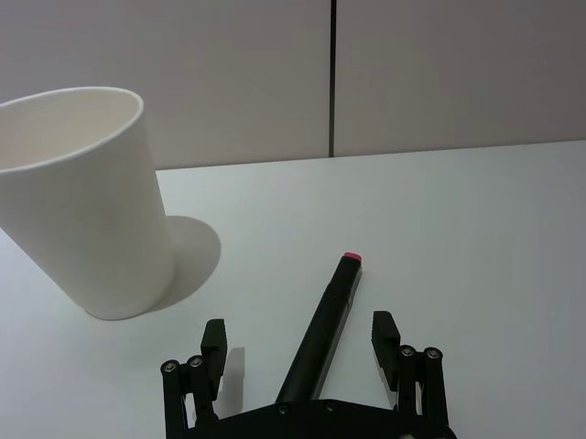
Find the difference in distance from the camera, pixel (297, 95) versus pixel (98, 337). [meters] Return JSON.
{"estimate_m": 0.083}
Is the distance from the camera to pixel (311, 399) greater than the distance to pixel (265, 37)? Return JSON.
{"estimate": false}
In this picture, how far from the camera is pixel (382, 189) (meters)? Return JSON.
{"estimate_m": 0.307}
Can you tell how far pixel (74, 215) is from the camera (meters)? Return JSON.
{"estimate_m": 0.161}
